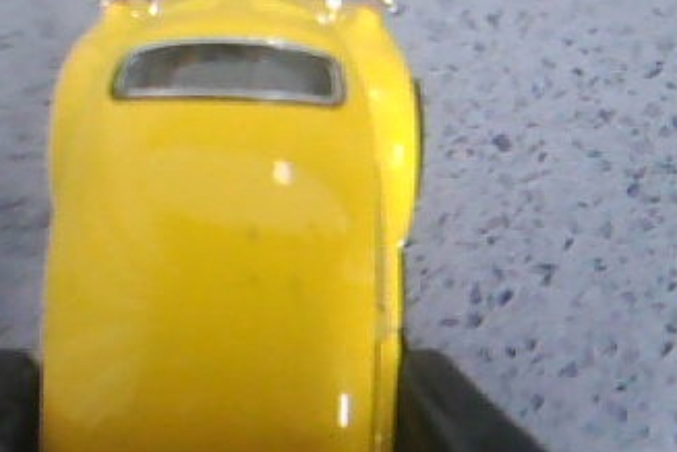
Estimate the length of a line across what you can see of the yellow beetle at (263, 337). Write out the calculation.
True size ≈ 3.5 cm
Opposite edges: (44, 335), (398, 339)
Size in pixels = √((398 - 44)² + (339 - 335)²) = 354 px
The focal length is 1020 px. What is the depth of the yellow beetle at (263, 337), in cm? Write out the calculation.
Depth = focal length · true size / size in pixels = 1020 · 3.5 / 354 = 10.1 cm
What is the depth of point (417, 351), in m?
0.115
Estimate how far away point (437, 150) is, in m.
0.199
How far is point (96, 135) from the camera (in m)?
0.108
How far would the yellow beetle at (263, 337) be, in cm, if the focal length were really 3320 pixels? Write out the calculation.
Depth = focal length · true size / size in pixels = 3320 · 3.5 / 354 = 32.8 cm
